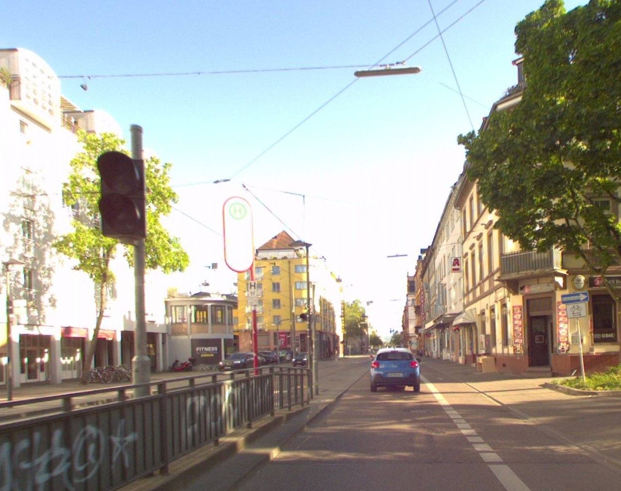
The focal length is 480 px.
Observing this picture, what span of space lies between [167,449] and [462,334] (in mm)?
34078

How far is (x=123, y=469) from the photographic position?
4.33 metres

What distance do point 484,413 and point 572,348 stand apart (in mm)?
10024

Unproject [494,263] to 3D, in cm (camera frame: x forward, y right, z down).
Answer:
(2409, 946, 79)

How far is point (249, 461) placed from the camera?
19.8 ft

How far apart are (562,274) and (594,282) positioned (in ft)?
4.25

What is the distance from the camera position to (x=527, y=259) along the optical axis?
1896cm

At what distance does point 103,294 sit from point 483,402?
3091 centimetres

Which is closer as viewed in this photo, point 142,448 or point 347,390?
point 142,448

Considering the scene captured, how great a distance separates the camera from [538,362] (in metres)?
19.4

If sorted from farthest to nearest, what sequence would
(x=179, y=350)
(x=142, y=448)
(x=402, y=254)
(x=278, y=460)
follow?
1. (x=179, y=350)
2. (x=402, y=254)
3. (x=278, y=460)
4. (x=142, y=448)

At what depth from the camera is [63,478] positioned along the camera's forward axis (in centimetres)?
361

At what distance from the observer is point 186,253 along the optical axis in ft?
124

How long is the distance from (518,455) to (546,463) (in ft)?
1.53

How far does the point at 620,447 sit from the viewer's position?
19.6ft

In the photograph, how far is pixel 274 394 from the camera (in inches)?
361

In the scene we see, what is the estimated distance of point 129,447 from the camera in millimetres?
4410

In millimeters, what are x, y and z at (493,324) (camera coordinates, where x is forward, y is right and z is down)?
(24620, 9833, 4028)

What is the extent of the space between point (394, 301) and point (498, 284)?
45.6 meters

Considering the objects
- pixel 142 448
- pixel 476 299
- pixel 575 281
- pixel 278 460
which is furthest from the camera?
pixel 476 299

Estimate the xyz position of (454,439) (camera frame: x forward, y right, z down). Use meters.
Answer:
(7.44, 2.39, 3.15)

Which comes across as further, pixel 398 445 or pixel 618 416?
pixel 618 416

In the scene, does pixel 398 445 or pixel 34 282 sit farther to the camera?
pixel 34 282
